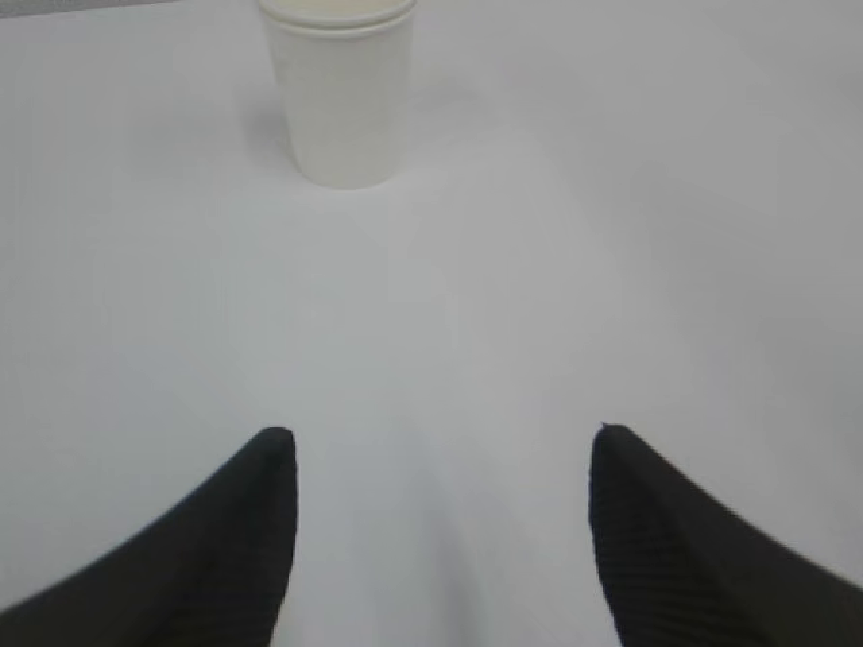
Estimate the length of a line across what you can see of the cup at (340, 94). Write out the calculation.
Real size ≈ 5.4 cm
Opposite edges: (281, 94), (406, 94)
Apparent size = 406 - 281 = 125 px
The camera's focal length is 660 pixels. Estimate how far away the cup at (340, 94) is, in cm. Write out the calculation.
Depth = focal length * real size / apparent size = 660 * 5.4 / 125 = 28.5 cm
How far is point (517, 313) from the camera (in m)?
0.262
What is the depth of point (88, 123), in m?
0.344
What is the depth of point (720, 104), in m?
0.381
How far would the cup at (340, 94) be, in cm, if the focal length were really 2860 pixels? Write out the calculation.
Depth = focal length * real size / apparent size = 2860 * 5.4 / 125 = 123.6 cm
